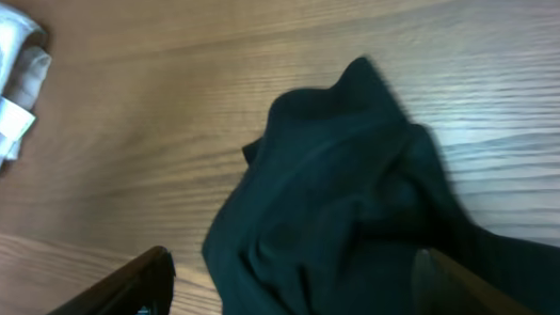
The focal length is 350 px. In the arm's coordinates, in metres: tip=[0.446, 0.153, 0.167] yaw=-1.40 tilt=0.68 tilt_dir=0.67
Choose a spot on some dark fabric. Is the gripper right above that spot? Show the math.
Dark fabric: pixel (341, 203)
Going straight down, the gripper lands at: (376, 223)
Gap right in the image ≈ -0.024 m
Gap up in the image ≈ 0.014 m
Image right, in the arm's axes = (cos(yaw), sin(yaw)) = (cos(-1.40), sin(-1.40)) = (0.170, -0.985)
Image up, in the arm's axes = (-sin(yaw), cos(yaw)) = (0.985, 0.170)
Move = gap right × image right + gap up × image up = -0.024 × (0.170, -0.985) + 0.014 × (0.985, 0.170) = (0.010, 0.026) m
Target = tip + move = (0.446, 0.153) + (0.010, 0.026) = (0.456, 0.179) m
Length of the move = √(0.010² + 0.026²) = 0.028 m
Lined up (within 0.02 m)? 0.028 ≥ 0.02, so no
